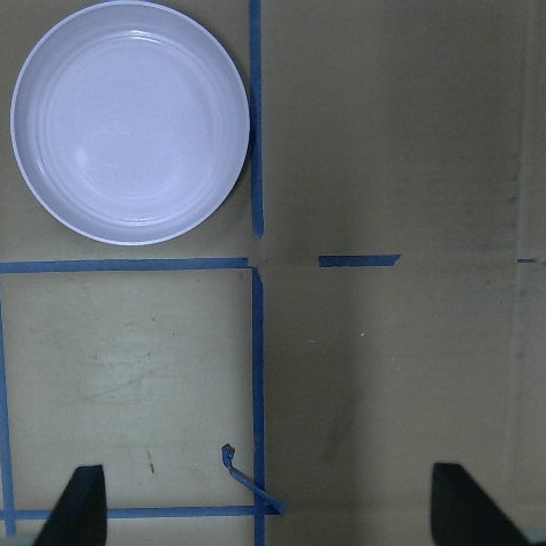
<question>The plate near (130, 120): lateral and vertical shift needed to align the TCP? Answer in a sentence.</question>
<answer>The lateral and vertical move bringing the gripper in line with the plate near (130, 120) is 9.9 cm left and 16.2 cm up.</answer>
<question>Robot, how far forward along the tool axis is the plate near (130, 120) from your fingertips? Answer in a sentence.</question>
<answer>For the fingertips to be even with the plate near (130, 120), the arm must advance 32.1 cm.</answer>
